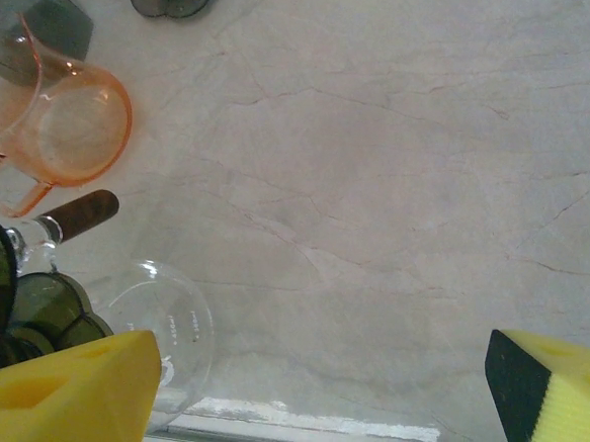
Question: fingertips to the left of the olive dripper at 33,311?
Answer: No.

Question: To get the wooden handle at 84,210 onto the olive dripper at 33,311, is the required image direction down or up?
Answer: down

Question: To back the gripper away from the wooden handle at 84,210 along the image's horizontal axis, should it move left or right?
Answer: right

